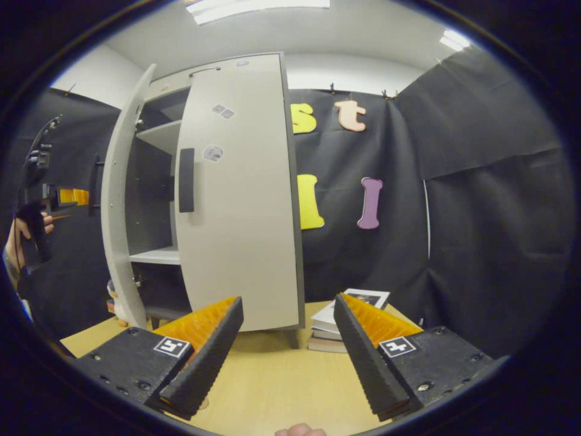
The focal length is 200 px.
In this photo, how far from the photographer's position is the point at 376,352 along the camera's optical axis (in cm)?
6.4

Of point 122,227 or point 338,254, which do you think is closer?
point 122,227

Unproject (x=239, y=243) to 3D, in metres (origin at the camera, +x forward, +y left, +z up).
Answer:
(0.387, 0.104, -0.059)

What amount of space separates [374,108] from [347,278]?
1152 millimetres

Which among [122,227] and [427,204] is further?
[427,204]

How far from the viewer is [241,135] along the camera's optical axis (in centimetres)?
38.7

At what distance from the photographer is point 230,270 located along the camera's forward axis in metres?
0.383

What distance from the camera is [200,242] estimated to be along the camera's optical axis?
1.223 feet

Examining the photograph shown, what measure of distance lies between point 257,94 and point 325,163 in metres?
0.575

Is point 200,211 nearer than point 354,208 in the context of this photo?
Yes

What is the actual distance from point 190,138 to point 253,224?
0.272 metres

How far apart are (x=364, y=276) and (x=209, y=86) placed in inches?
43.56

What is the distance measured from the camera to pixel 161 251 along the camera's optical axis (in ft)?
1.812

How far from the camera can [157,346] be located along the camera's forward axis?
54 mm

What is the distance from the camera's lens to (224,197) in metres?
0.382

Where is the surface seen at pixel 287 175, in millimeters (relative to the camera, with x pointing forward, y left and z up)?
(403, 5, 102)

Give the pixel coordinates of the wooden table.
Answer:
(272, 375)

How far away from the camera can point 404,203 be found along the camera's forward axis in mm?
906
